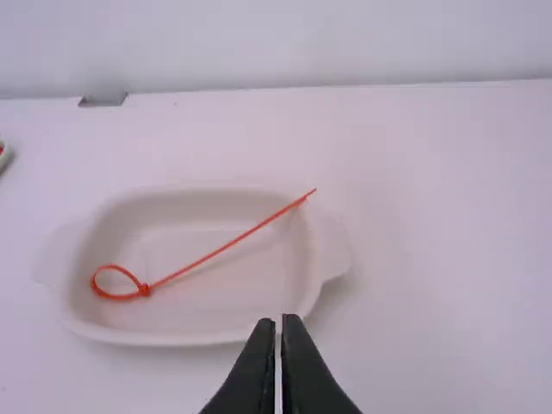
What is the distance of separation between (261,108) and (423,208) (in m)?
0.25

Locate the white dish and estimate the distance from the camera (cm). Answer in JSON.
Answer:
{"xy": [332, 250], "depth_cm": 26.2}

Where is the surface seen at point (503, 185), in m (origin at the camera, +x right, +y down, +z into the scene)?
(0.243, -0.028, 0.361)

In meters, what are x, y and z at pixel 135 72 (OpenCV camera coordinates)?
(-0.212, -0.207, 0.503)

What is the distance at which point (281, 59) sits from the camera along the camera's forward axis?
49.8cm

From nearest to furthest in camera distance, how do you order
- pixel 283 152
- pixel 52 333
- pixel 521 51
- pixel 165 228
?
pixel 52 333 → pixel 165 228 → pixel 283 152 → pixel 521 51

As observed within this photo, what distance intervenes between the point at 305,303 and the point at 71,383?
17.6 cm

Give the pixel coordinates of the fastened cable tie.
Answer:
[144, 291]

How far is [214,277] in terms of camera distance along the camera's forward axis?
11.38 inches

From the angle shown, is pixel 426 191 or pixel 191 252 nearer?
pixel 191 252

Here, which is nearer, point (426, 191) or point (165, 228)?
point (165, 228)

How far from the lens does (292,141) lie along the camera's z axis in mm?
417

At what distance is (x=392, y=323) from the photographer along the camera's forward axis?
261mm

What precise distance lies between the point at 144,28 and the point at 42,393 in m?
0.44

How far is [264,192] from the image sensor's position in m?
0.31

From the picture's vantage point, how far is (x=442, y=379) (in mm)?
234

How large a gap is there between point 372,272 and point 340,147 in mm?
175

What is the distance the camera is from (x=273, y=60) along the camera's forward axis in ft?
1.64

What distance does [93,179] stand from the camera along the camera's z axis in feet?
1.24
